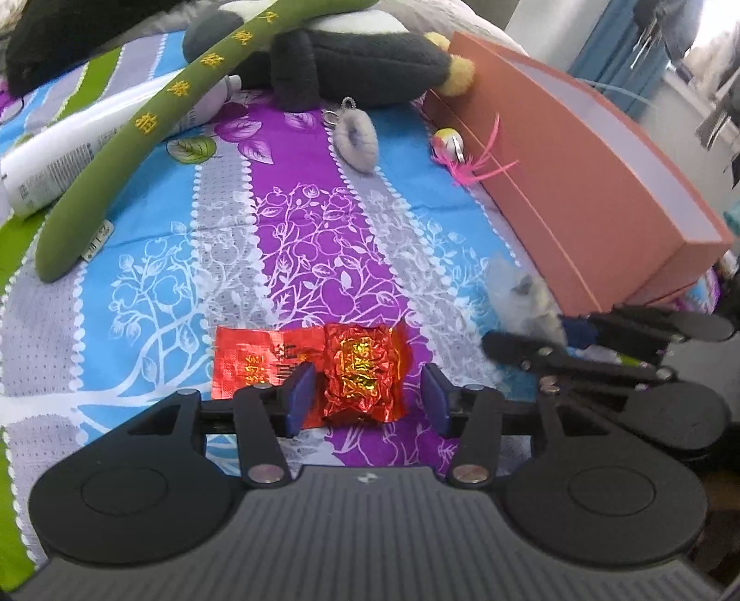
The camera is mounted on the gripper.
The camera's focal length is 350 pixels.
Query: I need the depth offset of the point at (385, 125) relative to the point at (378, 375), please. [centimetres]
Result: 18.6 centimeters
Query: So how far away from us is the point at (163, 375) in this picture in centimetres?
Result: 14.6 centimeters
Query: The point at (502, 36) — depth in centimetres?
Result: 84.2 centimeters
Query: Is the point at (258, 274) nearer the camera than the point at (255, 186) is?
Result: yes
Query: Is the point at (372, 92) less than 20 centimeters from the camera?
Result: no
Query: Distance between the point at (385, 125) and the point at (163, 375) please
[centimetres]
Result: 31.0 centimeters
Query: How far is it from the point at (255, 186) over to the point at (258, 274) in centimetres?
Result: 8.0 centimeters
Query: how far apart the point at (378, 375) and the point at (372, 92)
[centimetres]
Result: 27.9 centimeters
